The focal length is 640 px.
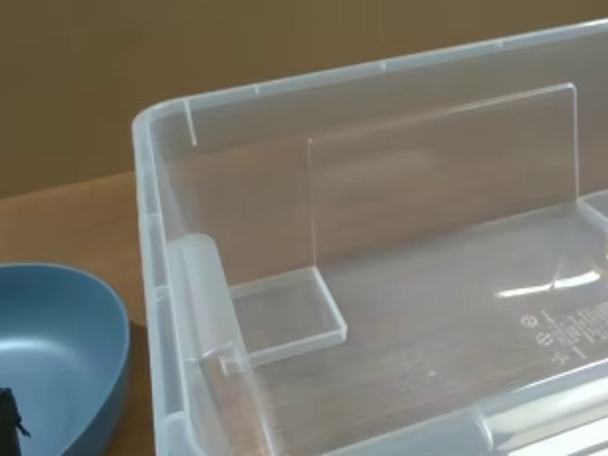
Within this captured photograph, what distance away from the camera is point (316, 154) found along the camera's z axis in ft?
1.29

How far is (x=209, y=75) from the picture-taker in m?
0.59

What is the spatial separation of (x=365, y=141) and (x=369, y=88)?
0.03 metres

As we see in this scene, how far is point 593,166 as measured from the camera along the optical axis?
0.46 meters

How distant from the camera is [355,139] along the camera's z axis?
0.40 m

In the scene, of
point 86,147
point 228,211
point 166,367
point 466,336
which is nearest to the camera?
point 166,367

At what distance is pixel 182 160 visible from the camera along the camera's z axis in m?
0.37

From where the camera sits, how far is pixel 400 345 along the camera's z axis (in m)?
0.36

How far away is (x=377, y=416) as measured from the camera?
1.065 ft

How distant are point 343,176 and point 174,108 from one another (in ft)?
0.38

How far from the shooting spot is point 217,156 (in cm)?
37.8

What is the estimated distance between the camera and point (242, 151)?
38.1 cm

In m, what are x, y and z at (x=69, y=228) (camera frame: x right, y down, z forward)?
(-0.194, 0.000, 0.532)

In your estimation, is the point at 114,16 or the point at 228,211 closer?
the point at 228,211

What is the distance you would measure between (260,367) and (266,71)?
33.4 cm

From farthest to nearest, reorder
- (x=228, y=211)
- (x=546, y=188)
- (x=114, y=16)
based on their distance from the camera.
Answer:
(x=114, y=16) > (x=546, y=188) > (x=228, y=211)

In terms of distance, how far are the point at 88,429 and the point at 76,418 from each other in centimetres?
6.8

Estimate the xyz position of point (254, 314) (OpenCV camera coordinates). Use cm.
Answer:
(-3.1, 5.4, 40.3)

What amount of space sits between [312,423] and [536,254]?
0.642 ft

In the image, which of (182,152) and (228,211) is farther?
(228,211)

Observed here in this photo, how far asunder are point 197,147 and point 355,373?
15.7 centimetres

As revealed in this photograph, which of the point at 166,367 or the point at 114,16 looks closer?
the point at 166,367

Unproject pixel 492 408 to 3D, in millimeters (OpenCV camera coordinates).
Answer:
(43, 41, 144)
